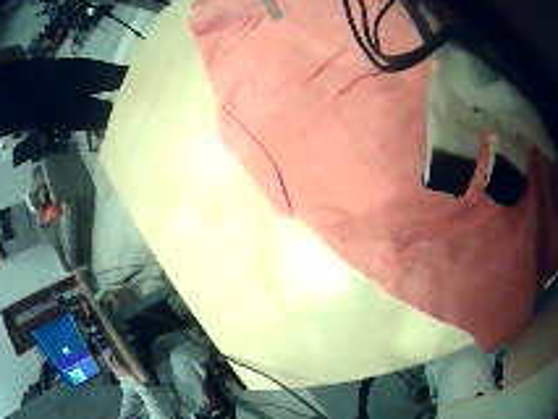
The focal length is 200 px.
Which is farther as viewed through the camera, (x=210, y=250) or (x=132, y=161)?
(x=132, y=161)

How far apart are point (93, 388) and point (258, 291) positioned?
2.25m

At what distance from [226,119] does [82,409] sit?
242.1cm

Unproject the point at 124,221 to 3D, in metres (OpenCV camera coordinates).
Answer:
(-1.645, 0.008, 1.752)

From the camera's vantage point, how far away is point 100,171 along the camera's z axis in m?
1.87

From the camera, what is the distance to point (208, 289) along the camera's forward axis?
32.8 cm

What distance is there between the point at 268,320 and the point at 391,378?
0.38m

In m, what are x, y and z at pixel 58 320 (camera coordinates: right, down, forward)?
(-1.537, 0.635, 0.653)

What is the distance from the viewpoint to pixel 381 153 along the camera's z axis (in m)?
0.16

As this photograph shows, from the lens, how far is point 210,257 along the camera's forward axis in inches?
12.40

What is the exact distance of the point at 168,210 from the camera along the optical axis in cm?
34.3

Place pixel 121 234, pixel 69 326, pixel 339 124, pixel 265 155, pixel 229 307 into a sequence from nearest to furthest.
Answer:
pixel 339 124 < pixel 265 155 < pixel 229 307 < pixel 69 326 < pixel 121 234

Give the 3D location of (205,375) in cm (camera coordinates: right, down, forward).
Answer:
(-39.8, 95.5, 80.1)

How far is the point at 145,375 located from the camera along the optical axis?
0.54 meters

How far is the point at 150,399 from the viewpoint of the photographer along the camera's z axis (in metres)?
0.51

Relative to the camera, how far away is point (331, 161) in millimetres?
189

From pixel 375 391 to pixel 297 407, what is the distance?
1.33 m

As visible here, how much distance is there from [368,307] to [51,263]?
15.788ft

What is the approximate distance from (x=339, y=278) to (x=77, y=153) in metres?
3.63

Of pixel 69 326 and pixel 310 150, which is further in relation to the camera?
pixel 69 326

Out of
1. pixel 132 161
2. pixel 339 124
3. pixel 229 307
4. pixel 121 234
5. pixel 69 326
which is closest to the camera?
pixel 339 124

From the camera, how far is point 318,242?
0.24 m

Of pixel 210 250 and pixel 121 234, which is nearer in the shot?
pixel 210 250
